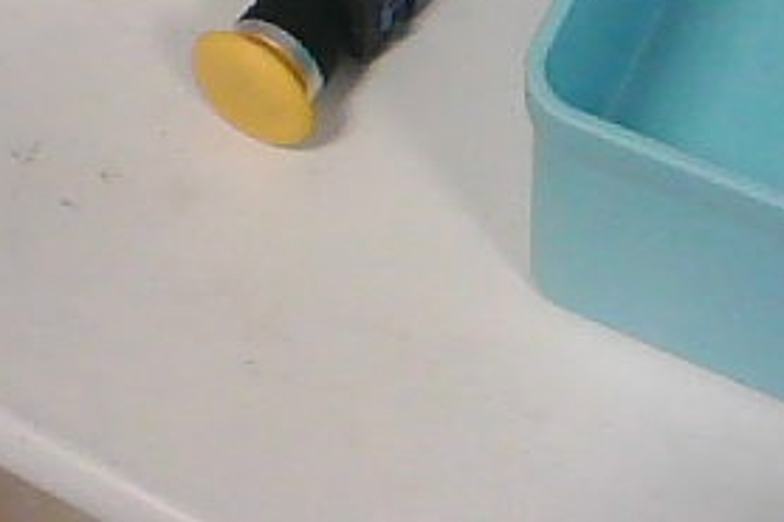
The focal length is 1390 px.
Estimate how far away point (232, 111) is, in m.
0.384
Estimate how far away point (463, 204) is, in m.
0.387
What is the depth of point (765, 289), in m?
0.310
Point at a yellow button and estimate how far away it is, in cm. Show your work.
Pixel: (255, 86)
Edge pixels: (199, 42), (315, 132)
Span in the image = √((315 − 199)² + (132 − 42)²) = 147 px
Real span ≈ 3.9 cm
Depth = focal length × real span / span in the image = 1390 × 3.9 / 147 = 36.9 cm
